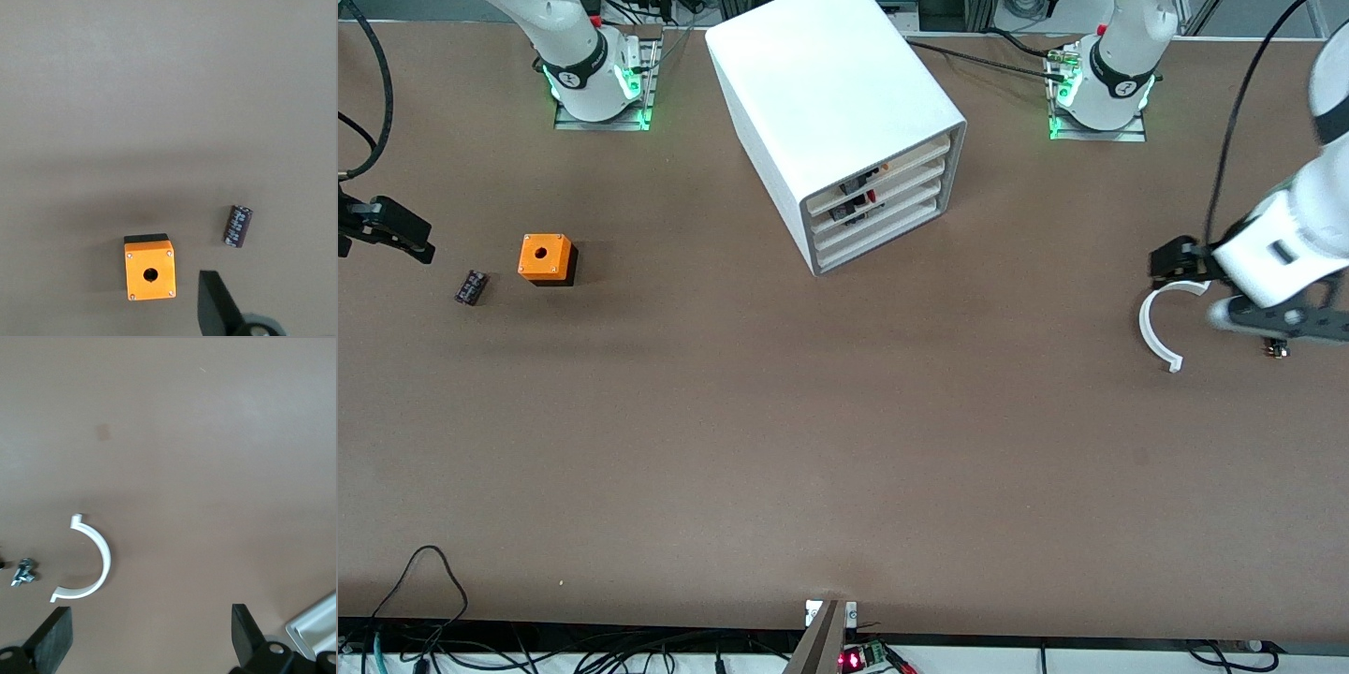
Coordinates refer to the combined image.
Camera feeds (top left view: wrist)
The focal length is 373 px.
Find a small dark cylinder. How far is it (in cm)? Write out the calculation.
Position in the image: (236, 226)
Opposite edges: (231, 245), (243, 207)
Apparent size = sqrt((243 - 231)^2 + (245 - 207)^2) = 40 px
Physical size: about 6.4 cm
Distance from the camera = focal length * physical size / apparent size = 373 * 6.4 / 40 = 59.7 cm
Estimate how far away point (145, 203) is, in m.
0.600
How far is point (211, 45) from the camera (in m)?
0.570
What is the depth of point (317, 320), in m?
0.633
